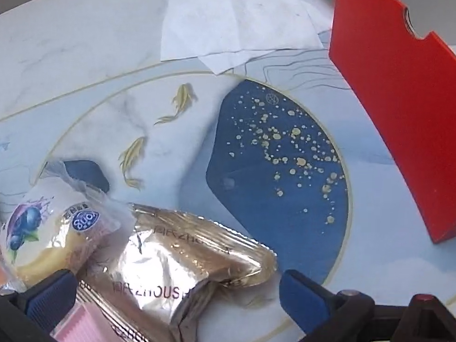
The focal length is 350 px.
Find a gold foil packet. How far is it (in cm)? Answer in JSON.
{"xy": [157, 277], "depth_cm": 17.6}
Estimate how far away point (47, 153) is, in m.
0.29
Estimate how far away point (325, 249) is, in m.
0.21
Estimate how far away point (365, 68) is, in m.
0.24
